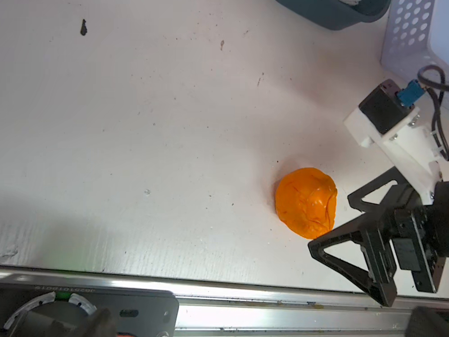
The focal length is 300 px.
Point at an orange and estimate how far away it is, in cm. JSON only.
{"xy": [306, 197], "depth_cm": 32.3}
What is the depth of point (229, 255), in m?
0.328
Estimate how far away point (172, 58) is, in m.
0.303
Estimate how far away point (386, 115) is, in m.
0.241
